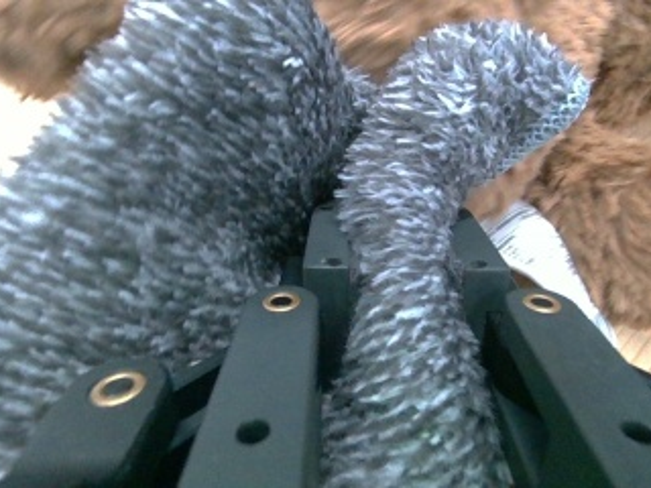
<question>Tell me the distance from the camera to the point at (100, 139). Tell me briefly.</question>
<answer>Roughly 83mm.</answer>
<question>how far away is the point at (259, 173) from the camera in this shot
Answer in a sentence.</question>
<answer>The point at (259, 173) sits about 106mm away.</answer>
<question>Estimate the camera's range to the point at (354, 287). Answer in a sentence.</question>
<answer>It's about 84mm away.</answer>
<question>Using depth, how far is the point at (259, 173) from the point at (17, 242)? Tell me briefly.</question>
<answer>About 49mm.</answer>
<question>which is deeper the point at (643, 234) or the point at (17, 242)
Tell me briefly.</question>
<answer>The point at (643, 234), I'd say.</answer>
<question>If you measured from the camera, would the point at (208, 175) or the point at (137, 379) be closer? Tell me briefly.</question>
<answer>The point at (137, 379), I think.</answer>
